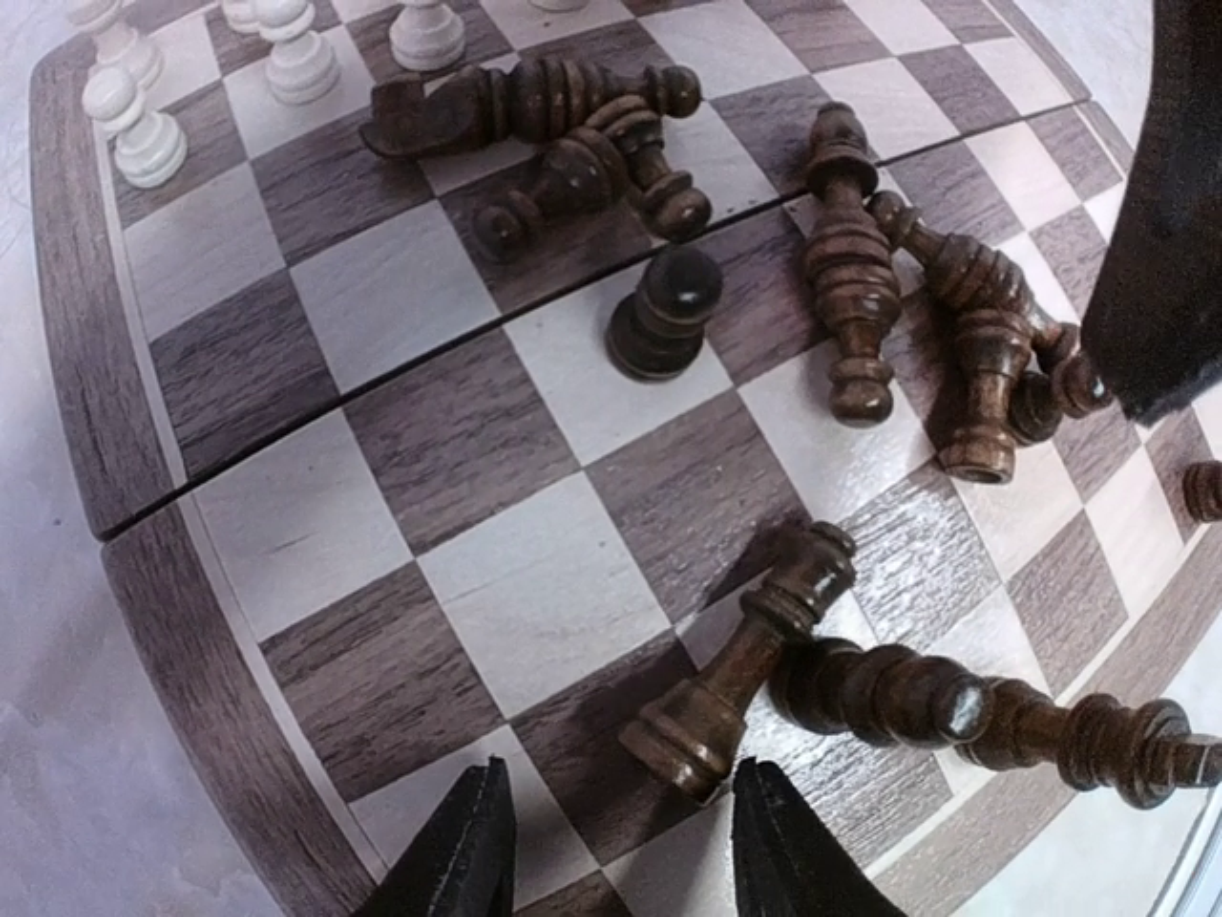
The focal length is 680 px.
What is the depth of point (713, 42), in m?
0.14
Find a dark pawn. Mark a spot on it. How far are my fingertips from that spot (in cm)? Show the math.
Where the fingertips would meet: pixel (621, 793), depth: about 9.4 cm
Dark pawn: pixel (655, 333), depth: about 10.1 cm
Forward = object depth - fingertip depth = 10.1 - 9.4 = 0.7 cm
Right of the fingertips: about 0.5 cm
Down from the fingertips: about -7.0 cm
Straight-line distance = sqrt(forward^2 + right^2 + down^2) = sqrt(0.7^2 + 0.5^2 + (-7.0)^2) = 7.1 cm
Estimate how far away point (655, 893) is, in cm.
9.7
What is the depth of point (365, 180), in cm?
11.6
